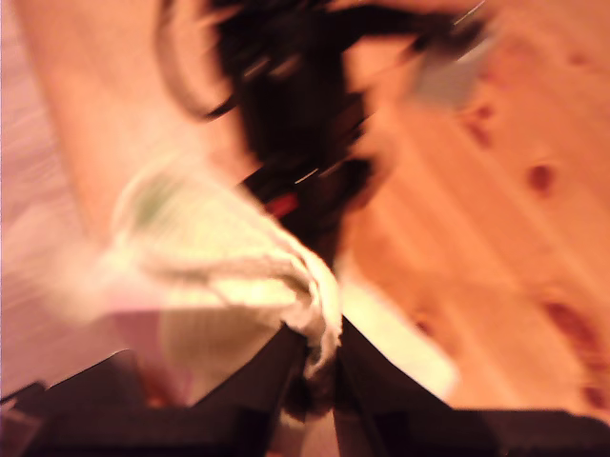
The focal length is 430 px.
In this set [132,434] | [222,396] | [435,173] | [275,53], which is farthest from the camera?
[435,173]

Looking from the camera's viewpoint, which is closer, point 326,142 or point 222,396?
point 222,396

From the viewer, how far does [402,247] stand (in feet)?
0.94

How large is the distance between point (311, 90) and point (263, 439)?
14.9 centimetres

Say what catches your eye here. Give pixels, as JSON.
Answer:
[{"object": "towel", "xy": [229, 276]}]

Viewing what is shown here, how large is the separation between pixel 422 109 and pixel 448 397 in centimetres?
21.2

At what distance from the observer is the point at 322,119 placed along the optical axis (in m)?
0.19

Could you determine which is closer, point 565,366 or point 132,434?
point 132,434

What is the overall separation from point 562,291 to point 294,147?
0.660ft

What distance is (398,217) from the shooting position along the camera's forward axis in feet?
0.97

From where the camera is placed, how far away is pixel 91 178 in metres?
0.30

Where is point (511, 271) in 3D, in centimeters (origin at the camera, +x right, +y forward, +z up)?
(13.0, 28.2, -2.8)

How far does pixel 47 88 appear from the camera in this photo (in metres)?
0.33

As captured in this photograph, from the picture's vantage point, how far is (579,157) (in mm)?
326

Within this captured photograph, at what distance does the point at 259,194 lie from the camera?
200 millimetres

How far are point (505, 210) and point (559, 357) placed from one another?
10.0 centimetres

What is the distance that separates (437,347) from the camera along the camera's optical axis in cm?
25.8

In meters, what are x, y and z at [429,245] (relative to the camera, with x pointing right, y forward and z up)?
(0.079, 0.288, -0.011)
